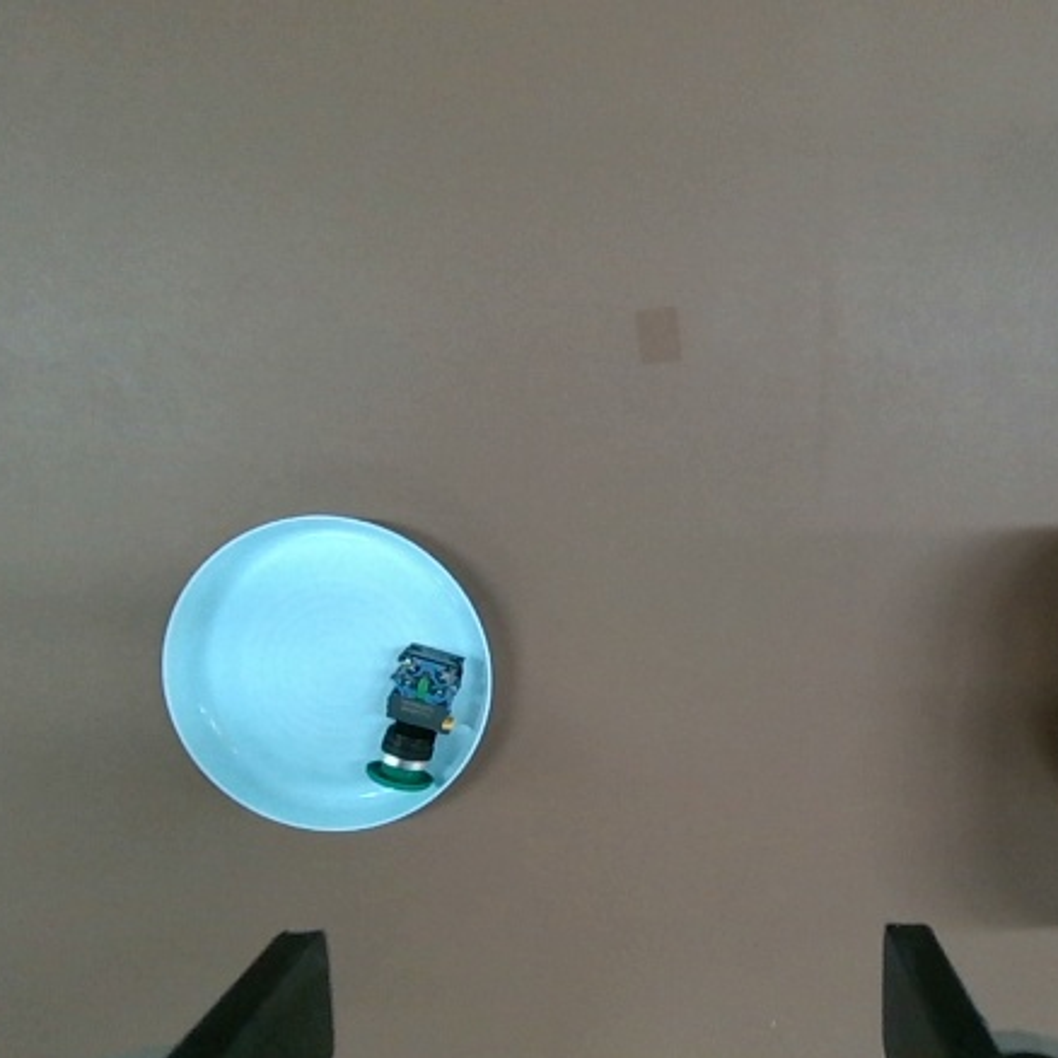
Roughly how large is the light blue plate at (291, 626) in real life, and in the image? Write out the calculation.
Actual size ~ 18.4 cm
Edges: (212, 559), (443, 789)
Apparent size = sqrt((443 - 212)**2 + (789 - 559)**2) = 326 px
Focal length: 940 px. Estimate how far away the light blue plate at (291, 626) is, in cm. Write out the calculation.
Distance = focal length * actual size / apparent size = 940 * 18.4 / 326 = 53.1 cm
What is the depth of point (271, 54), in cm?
49.5
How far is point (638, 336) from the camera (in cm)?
52.4
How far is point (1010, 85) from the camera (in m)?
0.51
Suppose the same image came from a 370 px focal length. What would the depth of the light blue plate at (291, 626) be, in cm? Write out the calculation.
Distance = focal length * actual size / apparent size = 370 * 18.4 / 326 = 20.9 cm
